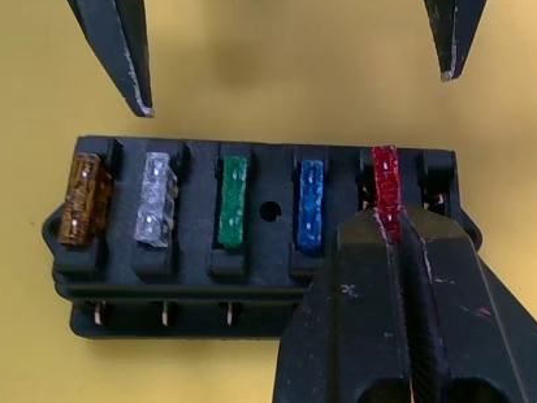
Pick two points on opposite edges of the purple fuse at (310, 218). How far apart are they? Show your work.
Real size ≈ 2.3 cm
Edges: (309, 251), (312, 160)
Apparent size = √((312 - 309)² + (251 - 160)²) = 91 px
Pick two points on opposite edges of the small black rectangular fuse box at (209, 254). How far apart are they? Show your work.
Real size ≈ 5.0 cm
Edges: (209, 142), (209, 337)
Apparent size = 337 - 142 = 195 px
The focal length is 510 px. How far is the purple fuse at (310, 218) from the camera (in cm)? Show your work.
Distance from the camera = focal length · real size / apparent size = 510 · 2.3 / 91 = 12.9 cm
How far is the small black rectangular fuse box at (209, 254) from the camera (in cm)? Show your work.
Distance from the camera = focal length · real size / apparent size = 510 · 5.0 / 195 = 13.1 cm
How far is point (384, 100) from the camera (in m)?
0.165
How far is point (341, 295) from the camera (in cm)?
6.6
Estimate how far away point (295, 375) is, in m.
0.060
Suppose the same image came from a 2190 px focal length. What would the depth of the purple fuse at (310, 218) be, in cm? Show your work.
Distance from the camera = focal length · real size / apparent size = 2190 · 2.3 / 91 = 55.4 cm
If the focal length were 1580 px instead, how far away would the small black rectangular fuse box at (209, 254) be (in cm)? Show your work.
Distance from the camera = focal length · real size / apparent size = 1580 · 5.0 / 195 = 40.5 cm
